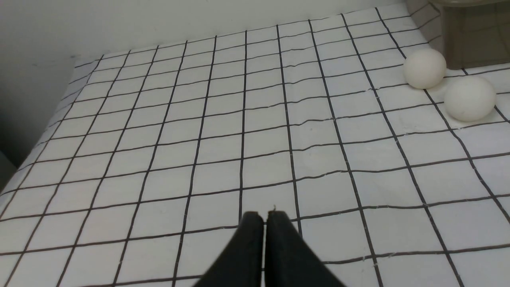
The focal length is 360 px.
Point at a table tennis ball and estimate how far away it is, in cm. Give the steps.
Pixel: (425, 62)
Edges: (422, 49), (427, 88)
Size in pixels = sqrt((427 - 422)^2 + (88 - 49)^2) = 39 px
True size ≈ 3.9 cm
Distance = focal length * true size / size in pixels = 360 * 3.9 / 39 = 36.0 cm
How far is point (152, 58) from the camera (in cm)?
54.5
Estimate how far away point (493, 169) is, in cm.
28.7
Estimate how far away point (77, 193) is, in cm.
35.6
